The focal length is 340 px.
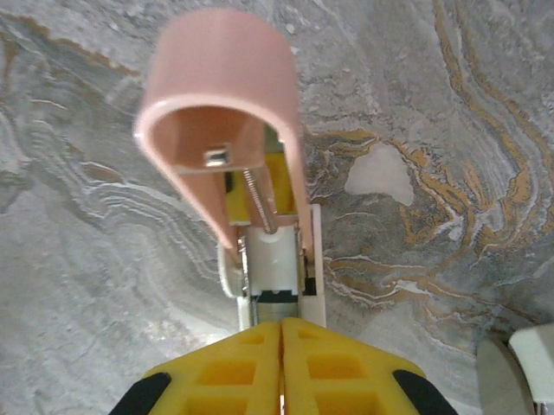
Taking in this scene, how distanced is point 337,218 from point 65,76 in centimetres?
10.5

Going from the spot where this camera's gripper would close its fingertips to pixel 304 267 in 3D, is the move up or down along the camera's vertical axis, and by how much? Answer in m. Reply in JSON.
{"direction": "up", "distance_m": 0.019}

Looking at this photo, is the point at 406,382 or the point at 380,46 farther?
the point at 380,46

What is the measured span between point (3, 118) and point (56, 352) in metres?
0.087

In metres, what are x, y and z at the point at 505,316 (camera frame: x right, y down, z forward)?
(0.072, 0.034, 0.105)

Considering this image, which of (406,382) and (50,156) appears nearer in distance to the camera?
(406,382)

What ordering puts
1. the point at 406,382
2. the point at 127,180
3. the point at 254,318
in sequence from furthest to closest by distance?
1. the point at 127,180
2. the point at 254,318
3. the point at 406,382

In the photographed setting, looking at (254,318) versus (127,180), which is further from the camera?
(127,180)

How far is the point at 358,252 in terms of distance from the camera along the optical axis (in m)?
0.109

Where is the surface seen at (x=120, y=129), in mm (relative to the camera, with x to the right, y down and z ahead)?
(-54, -27, 115)

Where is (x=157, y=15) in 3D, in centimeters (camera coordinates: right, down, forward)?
(-3.9, -6.3, 11.0)

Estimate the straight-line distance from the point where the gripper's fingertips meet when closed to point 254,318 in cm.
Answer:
0.9

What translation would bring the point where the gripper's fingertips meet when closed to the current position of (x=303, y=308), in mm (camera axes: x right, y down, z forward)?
(6, -7, 2)

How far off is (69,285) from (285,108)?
0.118 m

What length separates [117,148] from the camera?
0.379ft

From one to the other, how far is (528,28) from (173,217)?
123 mm

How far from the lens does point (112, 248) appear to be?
4.68 inches

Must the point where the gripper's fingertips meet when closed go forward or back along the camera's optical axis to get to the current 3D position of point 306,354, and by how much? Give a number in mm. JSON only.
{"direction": "back", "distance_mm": 22}

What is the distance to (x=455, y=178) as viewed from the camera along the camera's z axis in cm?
10.3

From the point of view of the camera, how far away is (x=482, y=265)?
4.12 inches

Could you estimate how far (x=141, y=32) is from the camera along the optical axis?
11.1 cm

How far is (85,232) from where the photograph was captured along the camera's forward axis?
119 mm

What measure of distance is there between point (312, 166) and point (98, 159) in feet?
0.243

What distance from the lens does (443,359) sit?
109 mm

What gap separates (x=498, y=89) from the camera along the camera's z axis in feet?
0.328

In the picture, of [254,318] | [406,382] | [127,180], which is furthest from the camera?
[127,180]

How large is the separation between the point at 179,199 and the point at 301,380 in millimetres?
74
